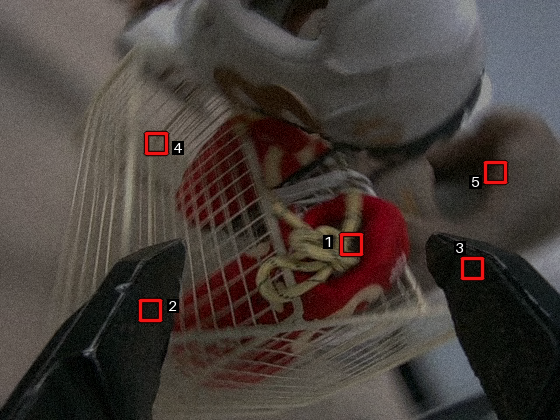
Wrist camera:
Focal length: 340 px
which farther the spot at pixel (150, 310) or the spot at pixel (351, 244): The spot at pixel (351, 244)
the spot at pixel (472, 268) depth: 80 millimetres
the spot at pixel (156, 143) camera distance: 321 millimetres
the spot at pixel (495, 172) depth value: 169 millimetres
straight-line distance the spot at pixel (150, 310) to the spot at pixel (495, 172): 171 millimetres
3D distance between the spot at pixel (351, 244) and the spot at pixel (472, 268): 80 millimetres
